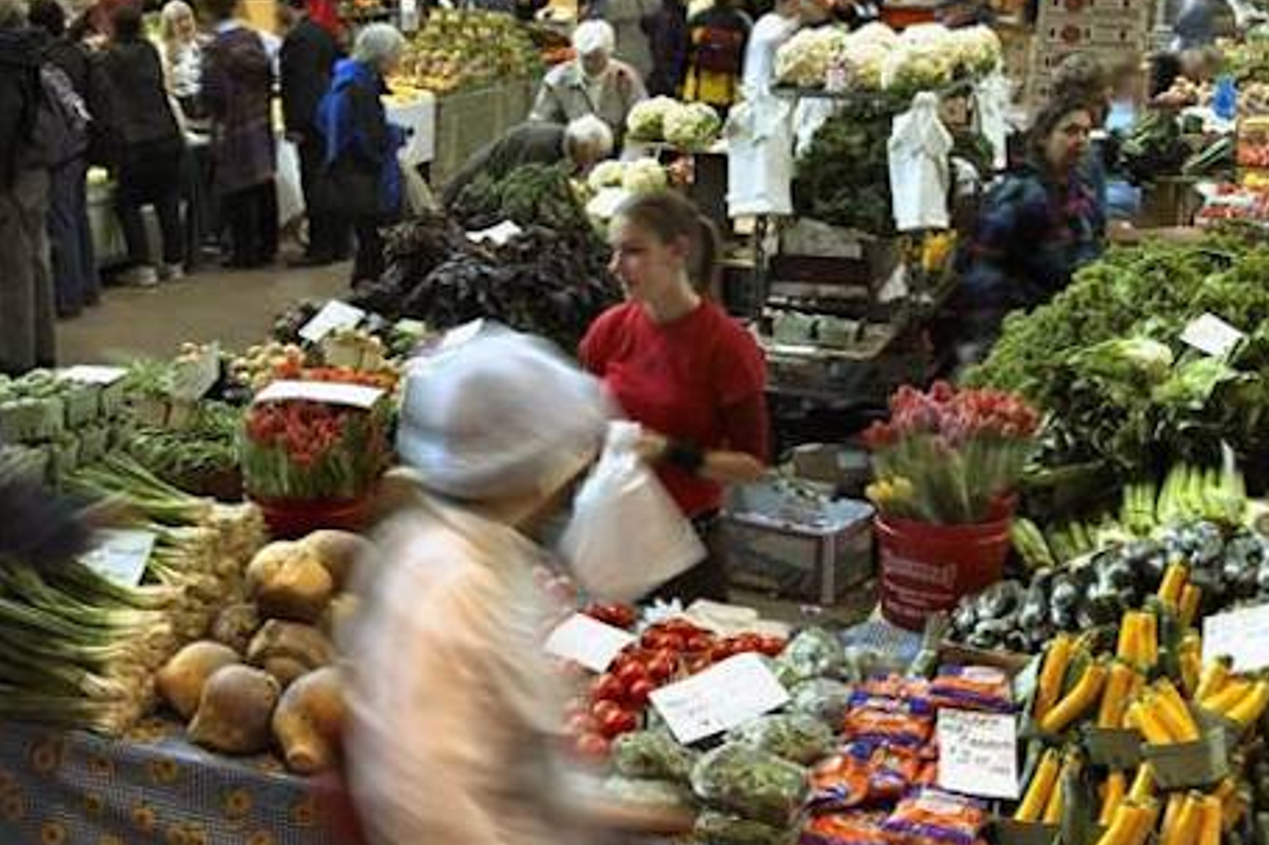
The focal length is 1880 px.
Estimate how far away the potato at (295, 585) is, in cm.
397.1
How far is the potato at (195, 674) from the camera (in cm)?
375.8
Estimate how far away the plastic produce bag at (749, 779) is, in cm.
325.0
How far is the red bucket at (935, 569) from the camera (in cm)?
413.7
